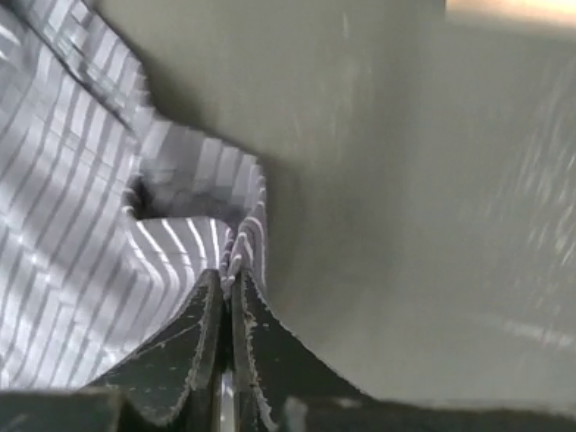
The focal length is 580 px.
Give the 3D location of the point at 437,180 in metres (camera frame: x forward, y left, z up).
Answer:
(0.161, -0.041, 0.010)

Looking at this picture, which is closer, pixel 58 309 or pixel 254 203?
pixel 254 203

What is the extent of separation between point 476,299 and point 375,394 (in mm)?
44

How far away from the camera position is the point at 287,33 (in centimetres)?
16.1

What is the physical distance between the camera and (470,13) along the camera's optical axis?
0.489 ft

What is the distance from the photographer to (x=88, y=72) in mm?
176

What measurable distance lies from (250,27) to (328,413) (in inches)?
5.72

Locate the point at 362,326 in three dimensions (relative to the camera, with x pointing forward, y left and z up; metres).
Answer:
(0.177, -0.022, -0.034)

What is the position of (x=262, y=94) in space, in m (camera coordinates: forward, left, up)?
(0.167, 0.008, 0.035)

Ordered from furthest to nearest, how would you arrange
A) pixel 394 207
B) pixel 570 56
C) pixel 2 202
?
pixel 2 202, pixel 394 207, pixel 570 56

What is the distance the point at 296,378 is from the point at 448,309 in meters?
0.099

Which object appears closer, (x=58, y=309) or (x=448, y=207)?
(x=448, y=207)

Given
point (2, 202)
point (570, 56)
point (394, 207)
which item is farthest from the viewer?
point (2, 202)

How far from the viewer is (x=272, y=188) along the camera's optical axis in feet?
0.570

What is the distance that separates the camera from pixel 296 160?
170 mm

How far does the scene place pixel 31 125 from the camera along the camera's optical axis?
0.605ft

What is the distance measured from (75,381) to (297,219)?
0.335 ft

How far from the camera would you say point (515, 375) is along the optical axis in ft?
0.557

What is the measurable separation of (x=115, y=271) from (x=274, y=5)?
3.89 inches

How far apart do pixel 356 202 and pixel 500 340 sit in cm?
5.6

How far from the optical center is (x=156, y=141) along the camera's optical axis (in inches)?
6.76

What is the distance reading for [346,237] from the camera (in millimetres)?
172

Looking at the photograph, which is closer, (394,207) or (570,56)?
(570,56)
